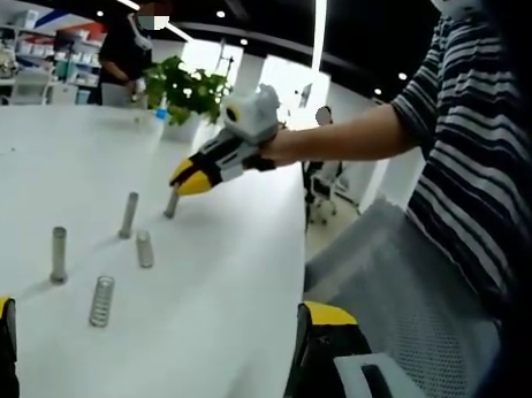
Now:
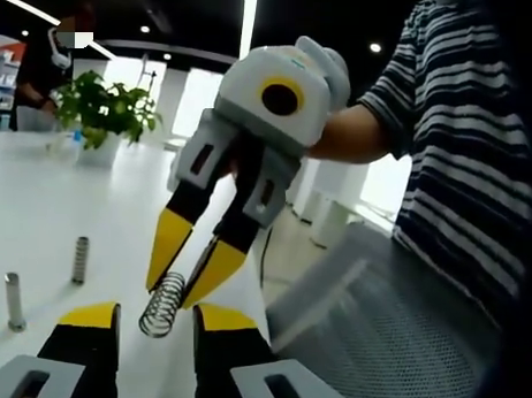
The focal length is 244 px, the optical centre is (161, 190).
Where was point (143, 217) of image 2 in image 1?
hidden
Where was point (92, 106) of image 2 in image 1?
[177, 88]
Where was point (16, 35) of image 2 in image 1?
[91, 15]
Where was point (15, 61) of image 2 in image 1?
[92, 40]
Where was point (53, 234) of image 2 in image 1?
[148, 184]
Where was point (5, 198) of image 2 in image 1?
[105, 157]
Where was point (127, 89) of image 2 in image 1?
[208, 74]
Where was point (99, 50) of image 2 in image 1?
[176, 32]
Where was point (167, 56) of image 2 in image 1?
[244, 42]
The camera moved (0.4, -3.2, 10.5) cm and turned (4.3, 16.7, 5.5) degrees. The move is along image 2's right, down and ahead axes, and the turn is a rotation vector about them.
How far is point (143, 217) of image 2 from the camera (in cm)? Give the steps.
Match in image 1: hidden, so can't triangulate
Depth by eye ≈ 48.4 cm
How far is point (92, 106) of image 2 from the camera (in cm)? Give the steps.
Match in image 1: (177, 88)
Lens distortion: too large to triangulate
Depth by eye ≈ 76.6 cm
